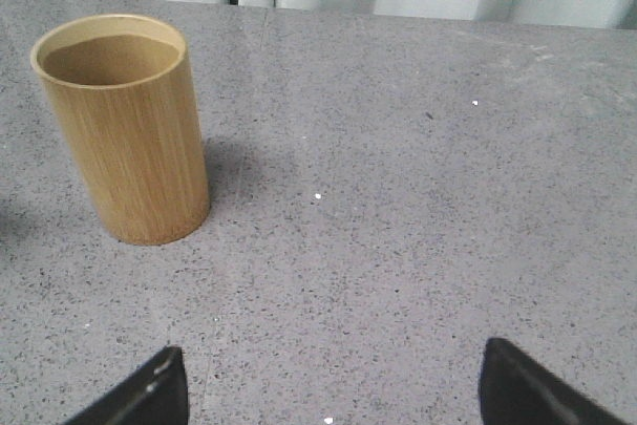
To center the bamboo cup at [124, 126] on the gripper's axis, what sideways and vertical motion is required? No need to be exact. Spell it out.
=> Left twelve centimetres, up three centimetres.
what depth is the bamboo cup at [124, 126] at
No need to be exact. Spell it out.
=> Twenty-eight centimetres.
